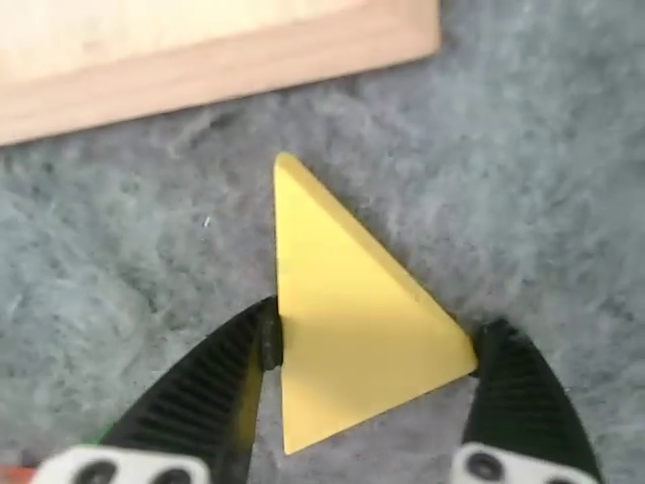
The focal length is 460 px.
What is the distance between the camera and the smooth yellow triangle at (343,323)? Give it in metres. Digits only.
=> 0.119
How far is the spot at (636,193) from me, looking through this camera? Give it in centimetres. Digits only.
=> 11.1
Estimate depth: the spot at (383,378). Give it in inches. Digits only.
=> 4.9
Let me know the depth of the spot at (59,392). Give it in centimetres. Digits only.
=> 15.5
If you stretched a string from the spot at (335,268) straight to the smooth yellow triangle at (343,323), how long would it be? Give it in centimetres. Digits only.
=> 1.6
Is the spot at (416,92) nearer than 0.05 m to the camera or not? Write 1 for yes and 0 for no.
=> 0
